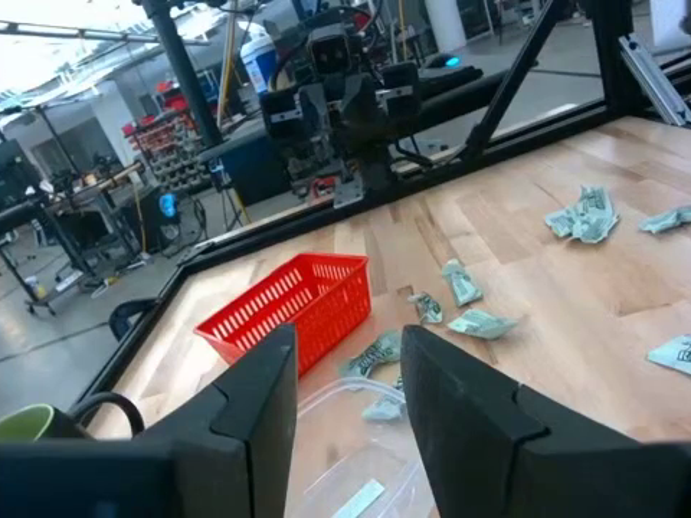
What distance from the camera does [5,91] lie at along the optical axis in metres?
3.288

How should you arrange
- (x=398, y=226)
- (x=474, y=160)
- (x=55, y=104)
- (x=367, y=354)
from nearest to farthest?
(x=367, y=354) → (x=398, y=226) → (x=474, y=160) → (x=55, y=104)

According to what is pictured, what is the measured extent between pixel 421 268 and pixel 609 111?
0.363 metres

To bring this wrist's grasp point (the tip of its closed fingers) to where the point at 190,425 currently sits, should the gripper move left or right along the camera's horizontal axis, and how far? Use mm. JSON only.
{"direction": "left", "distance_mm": 22}

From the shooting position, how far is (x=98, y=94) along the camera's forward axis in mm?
3403

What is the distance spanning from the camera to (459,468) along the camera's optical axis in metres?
0.076

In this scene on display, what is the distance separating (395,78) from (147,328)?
1.301 feet

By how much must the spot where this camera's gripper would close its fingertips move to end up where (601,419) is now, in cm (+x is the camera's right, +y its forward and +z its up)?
(12.2, 12.4, -5.8)

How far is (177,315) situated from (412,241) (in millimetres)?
258

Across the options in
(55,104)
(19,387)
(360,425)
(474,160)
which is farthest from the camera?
(55,104)

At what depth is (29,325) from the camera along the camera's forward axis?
279.0 centimetres

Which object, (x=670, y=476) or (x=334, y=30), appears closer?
(x=670, y=476)

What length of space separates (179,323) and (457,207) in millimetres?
304

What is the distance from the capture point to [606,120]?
0.577 metres

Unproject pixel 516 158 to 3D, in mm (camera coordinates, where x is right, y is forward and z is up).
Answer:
(185, 526, 110)

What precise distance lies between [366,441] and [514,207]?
25.8 centimetres

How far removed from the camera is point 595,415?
23.7cm

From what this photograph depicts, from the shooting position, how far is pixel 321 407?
303 mm

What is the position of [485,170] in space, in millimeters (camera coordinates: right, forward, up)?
(151, 521, 96)

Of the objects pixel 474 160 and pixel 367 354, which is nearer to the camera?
pixel 367 354

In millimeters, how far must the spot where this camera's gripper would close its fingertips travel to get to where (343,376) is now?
221

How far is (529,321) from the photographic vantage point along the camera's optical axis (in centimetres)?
30.5

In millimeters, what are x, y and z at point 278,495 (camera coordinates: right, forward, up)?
(-12, 80, -41)

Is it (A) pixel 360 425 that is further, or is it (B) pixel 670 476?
(A) pixel 360 425

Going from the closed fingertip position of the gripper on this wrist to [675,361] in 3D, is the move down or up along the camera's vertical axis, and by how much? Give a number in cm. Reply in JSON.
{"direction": "down", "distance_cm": 3.2}

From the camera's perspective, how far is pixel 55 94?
3.357 m

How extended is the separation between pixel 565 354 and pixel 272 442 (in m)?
0.245
